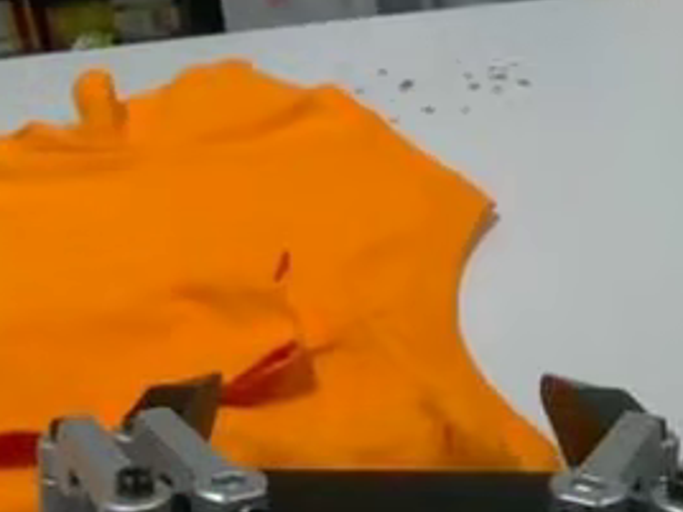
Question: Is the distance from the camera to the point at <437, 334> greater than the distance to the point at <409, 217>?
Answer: No

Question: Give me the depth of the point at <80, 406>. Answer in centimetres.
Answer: 28.3 cm

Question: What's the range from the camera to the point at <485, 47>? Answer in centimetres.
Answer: 54.3 cm

